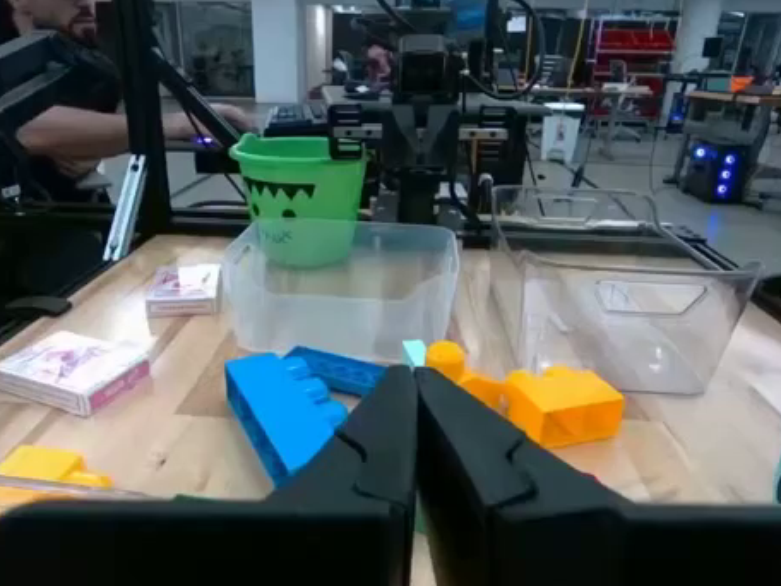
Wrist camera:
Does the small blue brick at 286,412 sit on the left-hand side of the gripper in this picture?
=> Yes.
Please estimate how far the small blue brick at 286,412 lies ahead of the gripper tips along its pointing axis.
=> Around 20.4 centimeters to go.
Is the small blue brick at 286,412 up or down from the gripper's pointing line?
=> Move the gripper down.
